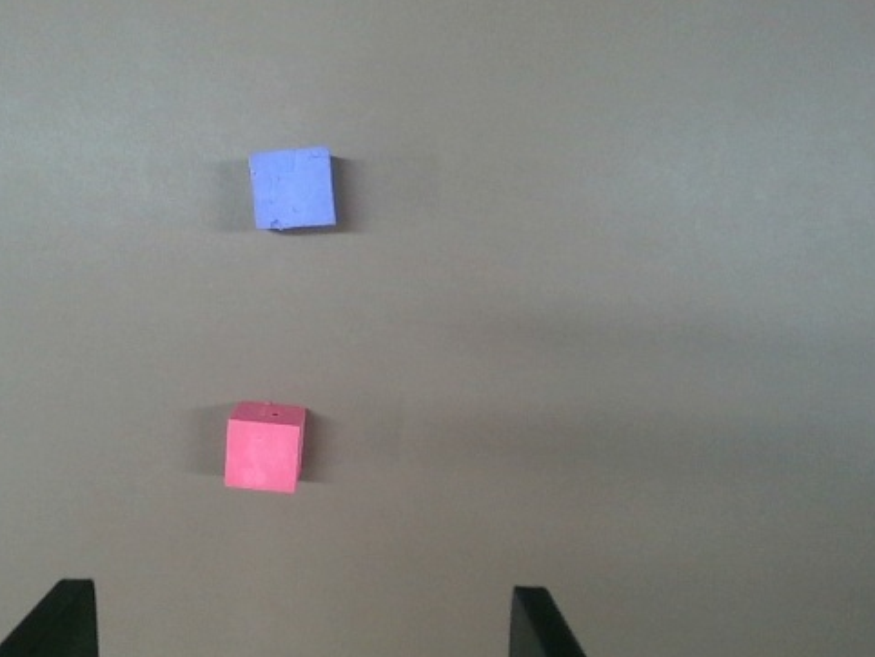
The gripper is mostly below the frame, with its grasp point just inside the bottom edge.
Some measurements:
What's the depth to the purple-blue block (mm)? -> 543
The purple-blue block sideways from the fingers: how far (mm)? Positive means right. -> -36
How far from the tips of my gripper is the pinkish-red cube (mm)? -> 421
